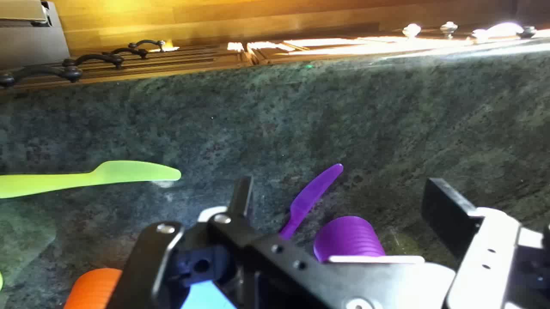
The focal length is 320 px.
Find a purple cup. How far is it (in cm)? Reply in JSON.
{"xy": [346, 237], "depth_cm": 33.6}
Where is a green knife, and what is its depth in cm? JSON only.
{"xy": [115, 172], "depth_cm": 30.6}
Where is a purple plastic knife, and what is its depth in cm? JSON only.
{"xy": [302, 204], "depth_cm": 34.9}
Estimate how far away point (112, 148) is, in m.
0.299
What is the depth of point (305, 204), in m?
0.349
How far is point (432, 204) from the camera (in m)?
0.151
